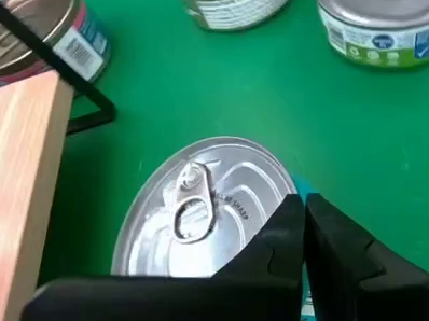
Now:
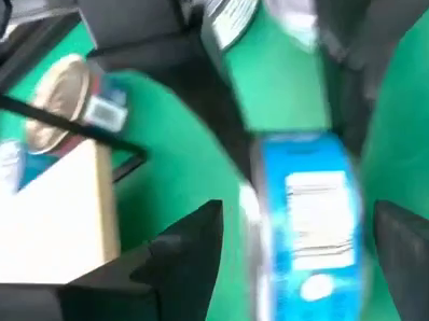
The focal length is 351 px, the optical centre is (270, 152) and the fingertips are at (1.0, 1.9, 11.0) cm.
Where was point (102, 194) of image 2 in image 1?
[51, 128]
